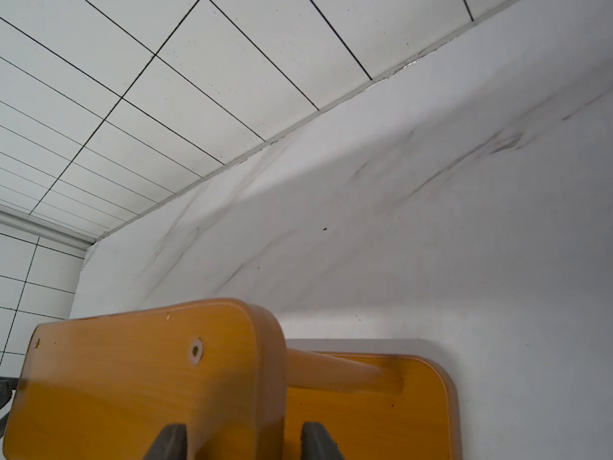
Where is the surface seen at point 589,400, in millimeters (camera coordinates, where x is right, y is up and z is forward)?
(117, -68, 163)

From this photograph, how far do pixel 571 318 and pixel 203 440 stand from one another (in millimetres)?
173

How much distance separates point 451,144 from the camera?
0.247 m

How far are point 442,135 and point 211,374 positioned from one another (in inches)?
8.64

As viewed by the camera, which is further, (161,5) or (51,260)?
(51,260)

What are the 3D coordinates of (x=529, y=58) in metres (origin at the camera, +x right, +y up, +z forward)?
(0.130, 0.095, 0.237)

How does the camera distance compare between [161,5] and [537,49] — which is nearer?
[537,49]

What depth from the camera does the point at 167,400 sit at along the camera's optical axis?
0.107m

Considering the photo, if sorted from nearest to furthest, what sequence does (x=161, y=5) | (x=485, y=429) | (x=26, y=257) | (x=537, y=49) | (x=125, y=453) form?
(x=125, y=453)
(x=485, y=429)
(x=537, y=49)
(x=161, y=5)
(x=26, y=257)

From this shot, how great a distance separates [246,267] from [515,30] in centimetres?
25.9

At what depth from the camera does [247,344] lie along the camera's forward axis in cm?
9.4

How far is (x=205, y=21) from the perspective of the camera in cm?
28.7

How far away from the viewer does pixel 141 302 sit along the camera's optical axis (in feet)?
1.497

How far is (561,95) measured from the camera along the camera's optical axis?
218 millimetres

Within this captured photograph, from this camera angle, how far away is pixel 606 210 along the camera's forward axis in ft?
0.610

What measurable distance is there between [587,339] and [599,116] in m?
0.105

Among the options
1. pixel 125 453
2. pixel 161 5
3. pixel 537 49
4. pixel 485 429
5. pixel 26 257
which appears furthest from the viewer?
pixel 26 257

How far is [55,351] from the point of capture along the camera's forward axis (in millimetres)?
211

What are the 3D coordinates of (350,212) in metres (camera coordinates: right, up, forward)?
(0.032, 0.012, 0.278)

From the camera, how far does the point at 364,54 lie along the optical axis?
314 mm

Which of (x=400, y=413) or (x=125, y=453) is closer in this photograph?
(x=125, y=453)

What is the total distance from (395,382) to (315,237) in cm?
12.7

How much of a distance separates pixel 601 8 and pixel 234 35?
0.239 meters
